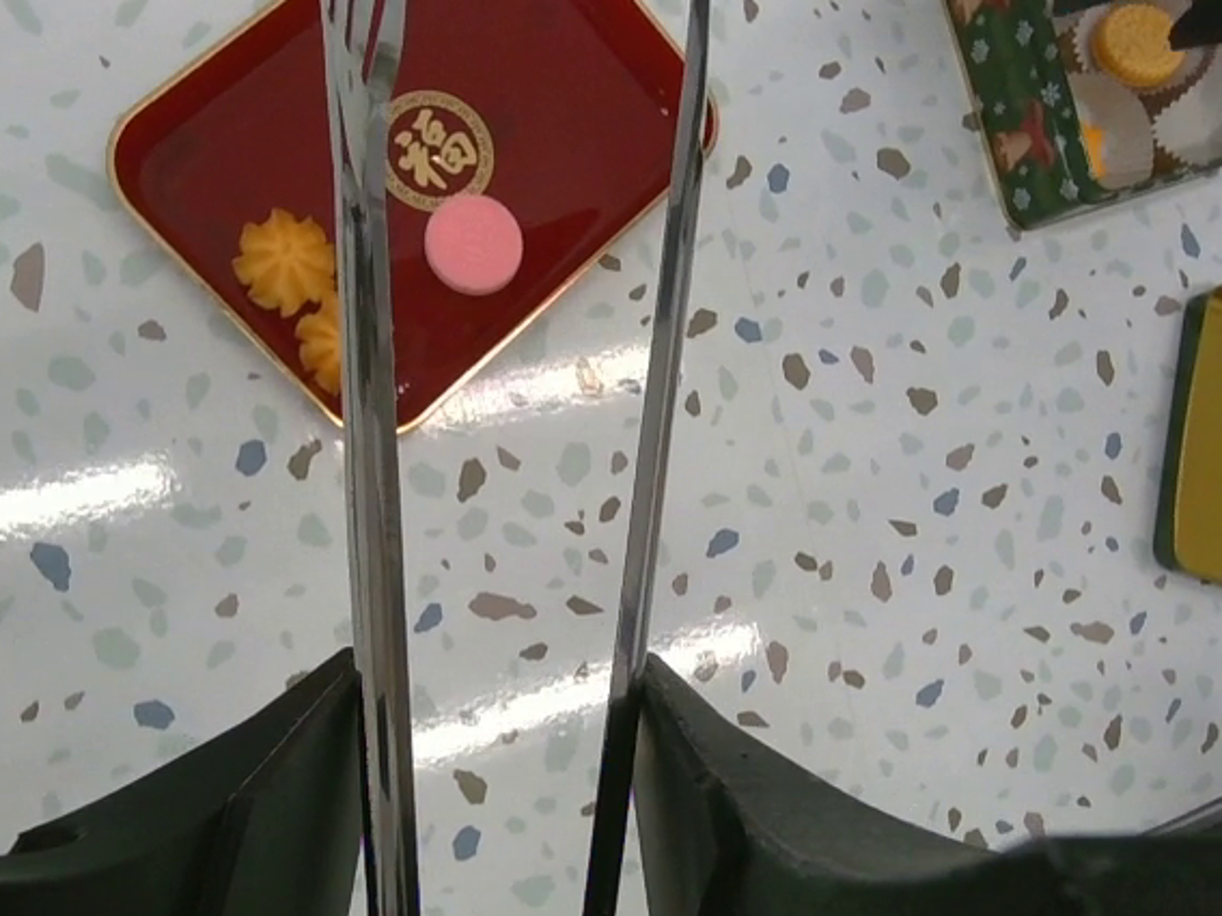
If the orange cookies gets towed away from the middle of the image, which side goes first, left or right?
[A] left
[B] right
[A] left

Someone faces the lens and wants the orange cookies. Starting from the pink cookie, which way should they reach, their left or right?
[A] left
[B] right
[B] right

